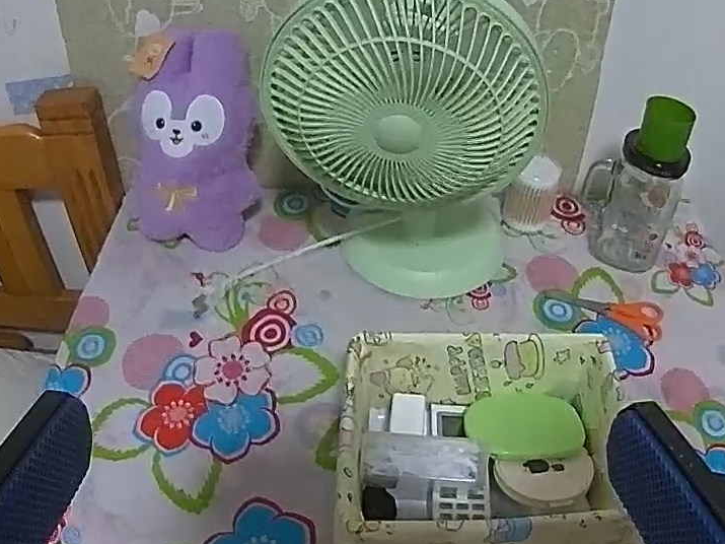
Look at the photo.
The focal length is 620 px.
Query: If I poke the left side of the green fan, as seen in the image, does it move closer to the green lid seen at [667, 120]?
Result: yes
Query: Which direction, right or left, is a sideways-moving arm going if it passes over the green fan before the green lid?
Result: right
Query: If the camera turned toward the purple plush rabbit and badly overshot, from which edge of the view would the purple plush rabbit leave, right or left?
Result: right
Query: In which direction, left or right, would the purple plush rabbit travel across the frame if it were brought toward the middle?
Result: right
